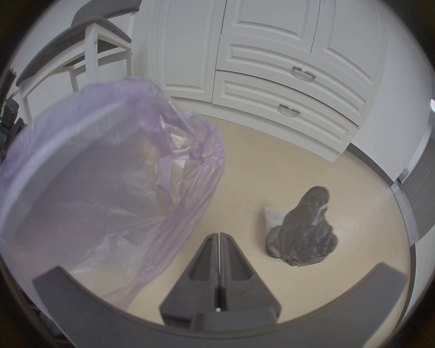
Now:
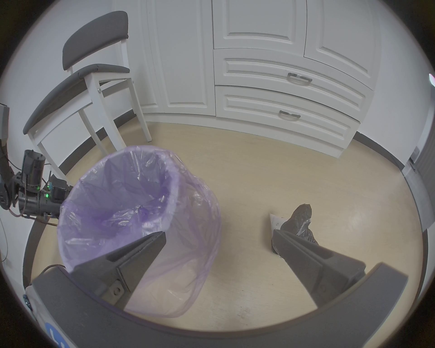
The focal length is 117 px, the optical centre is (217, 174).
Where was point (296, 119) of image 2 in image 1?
[295, 115]
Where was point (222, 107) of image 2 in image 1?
[219, 94]
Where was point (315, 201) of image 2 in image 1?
hidden
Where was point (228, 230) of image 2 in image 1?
[211, 222]
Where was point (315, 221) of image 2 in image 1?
hidden
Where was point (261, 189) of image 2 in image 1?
[255, 179]
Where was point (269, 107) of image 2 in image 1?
[269, 99]
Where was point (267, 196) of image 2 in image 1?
[261, 187]
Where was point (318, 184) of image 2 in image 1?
[315, 183]
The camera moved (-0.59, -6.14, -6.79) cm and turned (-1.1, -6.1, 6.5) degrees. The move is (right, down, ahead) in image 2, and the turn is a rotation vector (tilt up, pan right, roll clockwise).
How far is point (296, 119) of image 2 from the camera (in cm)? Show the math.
In image 1: (295, 115)
Lens distortion: too large to triangulate
Depth ≈ 49.4 cm
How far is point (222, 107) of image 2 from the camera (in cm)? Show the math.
In image 1: (219, 94)
Lens distortion: too large to triangulate
Depth ≈ 60.8 cm
